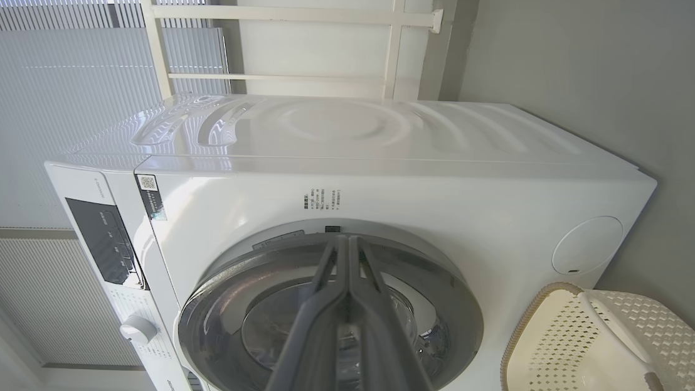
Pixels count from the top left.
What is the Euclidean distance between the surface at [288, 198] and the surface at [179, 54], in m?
0.919
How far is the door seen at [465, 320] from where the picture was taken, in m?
0.425
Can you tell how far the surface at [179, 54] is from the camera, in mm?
995
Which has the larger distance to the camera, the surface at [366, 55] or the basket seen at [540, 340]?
surface at [366, 55]
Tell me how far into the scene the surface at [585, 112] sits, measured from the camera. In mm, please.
522
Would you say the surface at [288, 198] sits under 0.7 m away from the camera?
yes
